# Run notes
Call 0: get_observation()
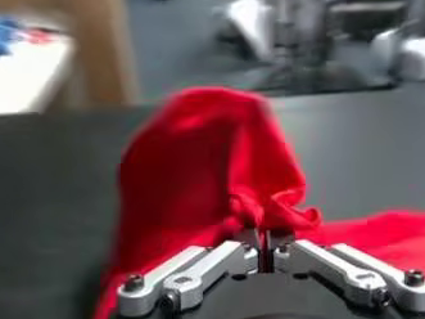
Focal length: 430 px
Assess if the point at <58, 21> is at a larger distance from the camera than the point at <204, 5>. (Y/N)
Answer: N.
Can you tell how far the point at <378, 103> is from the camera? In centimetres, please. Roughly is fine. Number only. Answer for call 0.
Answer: 62
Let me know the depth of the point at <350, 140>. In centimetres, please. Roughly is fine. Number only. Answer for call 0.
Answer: 53
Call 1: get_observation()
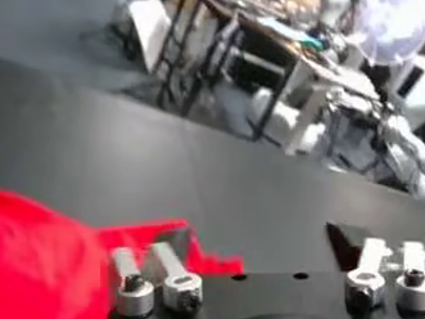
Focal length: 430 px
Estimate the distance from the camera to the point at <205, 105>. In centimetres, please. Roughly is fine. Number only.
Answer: 299
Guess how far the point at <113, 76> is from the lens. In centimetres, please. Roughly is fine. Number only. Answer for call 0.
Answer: 109
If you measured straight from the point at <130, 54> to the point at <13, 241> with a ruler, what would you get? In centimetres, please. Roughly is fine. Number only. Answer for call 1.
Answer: 320
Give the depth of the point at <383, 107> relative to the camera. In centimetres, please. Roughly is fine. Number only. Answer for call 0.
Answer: 61
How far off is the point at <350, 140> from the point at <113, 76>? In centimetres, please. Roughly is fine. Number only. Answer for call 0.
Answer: 73
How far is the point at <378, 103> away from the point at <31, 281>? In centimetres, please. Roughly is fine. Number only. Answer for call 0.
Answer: 51
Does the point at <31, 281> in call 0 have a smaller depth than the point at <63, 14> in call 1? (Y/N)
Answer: Y.
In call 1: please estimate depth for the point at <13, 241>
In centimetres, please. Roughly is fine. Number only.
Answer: 28
